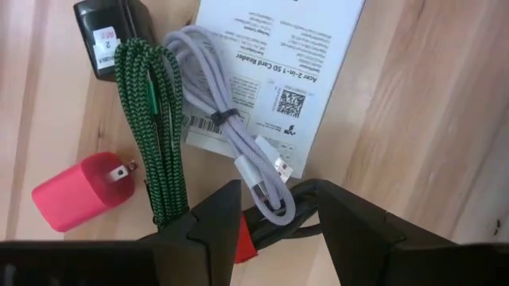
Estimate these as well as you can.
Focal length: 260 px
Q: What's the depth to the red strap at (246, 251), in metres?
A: 0.139 metres
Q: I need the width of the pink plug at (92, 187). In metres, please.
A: 0.032 metres
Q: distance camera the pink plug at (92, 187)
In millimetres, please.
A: 146 millimetres
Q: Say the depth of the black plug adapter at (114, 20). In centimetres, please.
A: 13.4 centimetres
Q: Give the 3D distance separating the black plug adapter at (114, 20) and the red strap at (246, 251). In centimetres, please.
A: 14.1 centimetres
